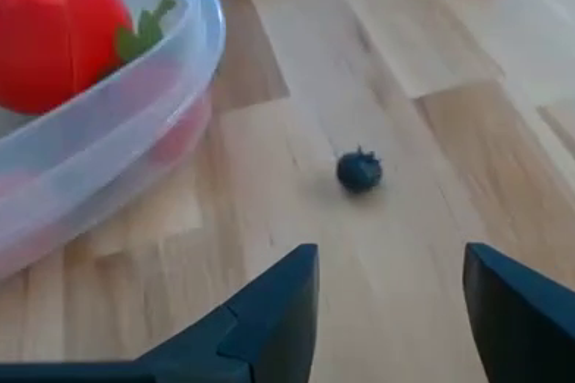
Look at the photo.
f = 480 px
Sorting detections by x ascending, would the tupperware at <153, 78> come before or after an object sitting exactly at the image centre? before
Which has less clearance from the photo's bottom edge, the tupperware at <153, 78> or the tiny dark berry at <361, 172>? the tiny dark berry
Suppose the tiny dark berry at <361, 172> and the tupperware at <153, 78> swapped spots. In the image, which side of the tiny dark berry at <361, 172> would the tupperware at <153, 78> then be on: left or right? right
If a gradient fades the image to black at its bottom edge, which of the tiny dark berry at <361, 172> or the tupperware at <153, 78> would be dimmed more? the tiny dark berry
